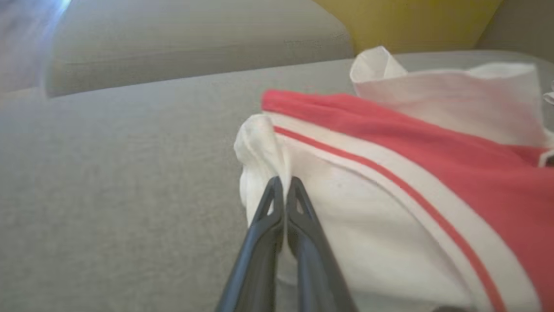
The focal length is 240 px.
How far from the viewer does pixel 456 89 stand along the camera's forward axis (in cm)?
13.1

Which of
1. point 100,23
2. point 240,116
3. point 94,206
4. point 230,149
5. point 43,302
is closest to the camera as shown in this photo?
point 43,302

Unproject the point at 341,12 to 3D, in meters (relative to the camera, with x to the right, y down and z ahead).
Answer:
(0.148, -0.329, 0.546)

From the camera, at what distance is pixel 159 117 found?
18.5 centimetres

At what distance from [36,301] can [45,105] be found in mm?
176

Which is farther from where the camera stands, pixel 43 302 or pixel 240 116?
pixel 240 116

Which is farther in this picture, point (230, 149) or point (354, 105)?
point (230, 149)

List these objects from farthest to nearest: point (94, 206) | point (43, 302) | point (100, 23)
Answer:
1. point (100, 23)
2. point (94, 206)
3. point (43, 302)

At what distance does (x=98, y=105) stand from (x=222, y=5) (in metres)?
0.332

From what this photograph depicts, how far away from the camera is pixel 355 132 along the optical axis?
128 millimetres

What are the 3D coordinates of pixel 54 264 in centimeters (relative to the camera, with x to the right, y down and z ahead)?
(-10.2, 4.9, 10.5)

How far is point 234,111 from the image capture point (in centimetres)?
19.3

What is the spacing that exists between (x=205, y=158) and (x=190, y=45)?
296 mm

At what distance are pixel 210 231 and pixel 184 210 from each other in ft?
0.065

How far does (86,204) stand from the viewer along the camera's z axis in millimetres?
127

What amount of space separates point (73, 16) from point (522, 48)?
888 mm

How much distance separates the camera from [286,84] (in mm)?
234

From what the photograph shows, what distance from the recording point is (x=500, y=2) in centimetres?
49.3

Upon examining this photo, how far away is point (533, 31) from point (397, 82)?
0.618m

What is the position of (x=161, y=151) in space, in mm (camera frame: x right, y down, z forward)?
(-75, -3, 157)

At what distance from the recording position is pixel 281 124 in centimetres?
14.4

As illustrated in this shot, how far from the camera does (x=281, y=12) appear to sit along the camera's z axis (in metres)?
0.455

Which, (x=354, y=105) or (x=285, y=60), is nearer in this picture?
(x=354, y=105)
